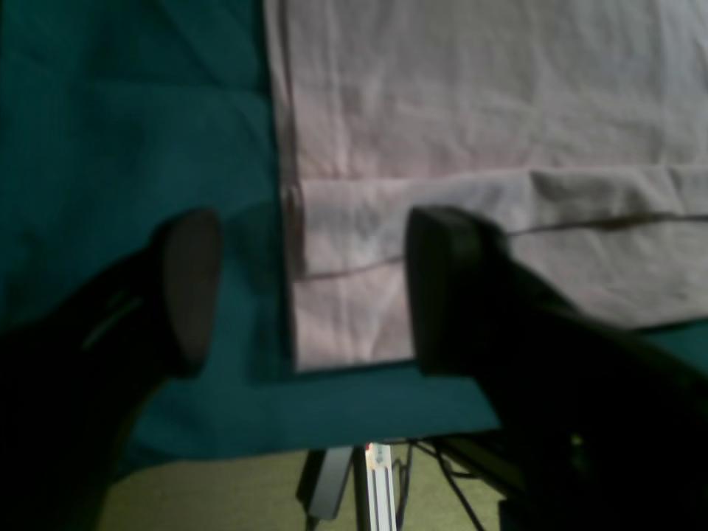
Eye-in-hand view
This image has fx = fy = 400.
pixel (459, 428) distance from viewpoint = 215 mm
teal cloth (x, y) = (127, 147)
pixel (153, 477) depth value = 815 mm
